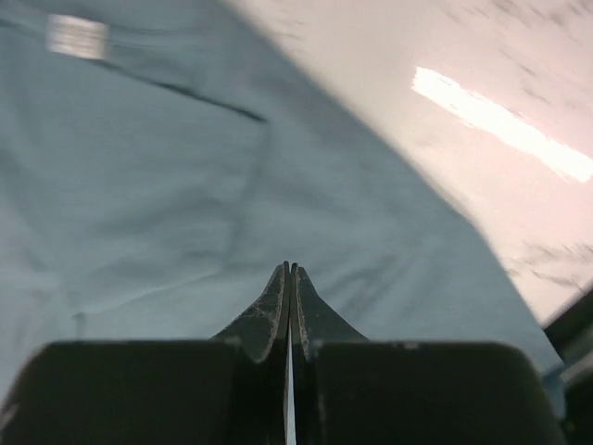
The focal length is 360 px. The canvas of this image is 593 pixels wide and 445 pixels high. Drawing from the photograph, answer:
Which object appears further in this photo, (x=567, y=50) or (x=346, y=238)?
(x=346, y=238)

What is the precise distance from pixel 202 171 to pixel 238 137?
3.7 centimetres

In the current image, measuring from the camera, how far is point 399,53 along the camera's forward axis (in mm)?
193

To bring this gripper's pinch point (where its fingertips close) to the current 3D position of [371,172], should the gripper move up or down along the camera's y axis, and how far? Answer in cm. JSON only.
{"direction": "up", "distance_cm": 5.2}

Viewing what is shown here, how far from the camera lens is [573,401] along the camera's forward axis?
24.8 cm

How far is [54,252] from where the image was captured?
1.021ft

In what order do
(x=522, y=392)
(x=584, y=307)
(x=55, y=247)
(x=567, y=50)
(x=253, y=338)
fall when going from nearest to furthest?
(x=522, y=392) → (x=253, y=338) → (x=567, y=50) → (x=584, y=307) → (x=55, y=247)

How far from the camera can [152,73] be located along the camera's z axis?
0.229m

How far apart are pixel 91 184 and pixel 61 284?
11.2 centimetres

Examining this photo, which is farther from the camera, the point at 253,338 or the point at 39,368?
the point at 253,338

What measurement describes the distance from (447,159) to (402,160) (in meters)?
0.025

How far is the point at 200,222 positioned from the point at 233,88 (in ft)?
0.321

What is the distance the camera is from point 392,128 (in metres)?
0.210

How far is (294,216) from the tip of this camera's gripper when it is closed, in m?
0.101

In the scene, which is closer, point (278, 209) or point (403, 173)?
point (403, 173)

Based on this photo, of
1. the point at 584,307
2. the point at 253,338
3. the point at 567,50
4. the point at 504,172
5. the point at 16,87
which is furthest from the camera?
the point at 16,87

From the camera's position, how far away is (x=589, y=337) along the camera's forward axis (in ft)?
0.768

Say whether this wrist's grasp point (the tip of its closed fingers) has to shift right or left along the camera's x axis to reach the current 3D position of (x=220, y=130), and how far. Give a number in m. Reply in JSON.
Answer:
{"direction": "left", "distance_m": 0.047}

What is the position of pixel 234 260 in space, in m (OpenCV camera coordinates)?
(-0.045, 0.028, 0.272)

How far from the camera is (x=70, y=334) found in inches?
13.75

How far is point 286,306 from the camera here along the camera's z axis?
100 mm

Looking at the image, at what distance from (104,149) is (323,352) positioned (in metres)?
0.274

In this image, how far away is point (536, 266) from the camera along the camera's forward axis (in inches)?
8.79

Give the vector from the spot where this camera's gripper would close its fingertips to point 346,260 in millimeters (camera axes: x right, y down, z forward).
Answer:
(37, 5, 102)

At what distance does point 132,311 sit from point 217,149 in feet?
0.579

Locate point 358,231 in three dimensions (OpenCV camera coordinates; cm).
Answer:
(4.2, 0.5, 24.1)

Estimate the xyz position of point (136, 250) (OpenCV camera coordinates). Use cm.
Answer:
(-12.7, 2.2, 29.0)
